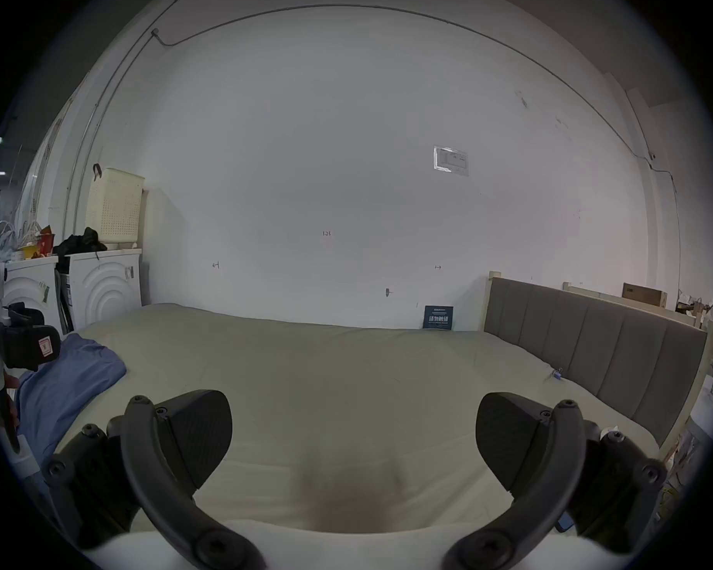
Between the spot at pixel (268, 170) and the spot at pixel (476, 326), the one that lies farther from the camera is the spot at pixel (476, 326).
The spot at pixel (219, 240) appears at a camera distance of 1076 mm.
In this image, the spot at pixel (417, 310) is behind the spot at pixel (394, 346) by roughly 304 mm.
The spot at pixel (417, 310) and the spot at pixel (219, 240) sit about 1180 mm from each other.
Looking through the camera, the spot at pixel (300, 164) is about 1044 mm away.
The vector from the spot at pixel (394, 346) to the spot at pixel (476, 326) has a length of 665 mm.
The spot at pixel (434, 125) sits 1034 mm from the camera.
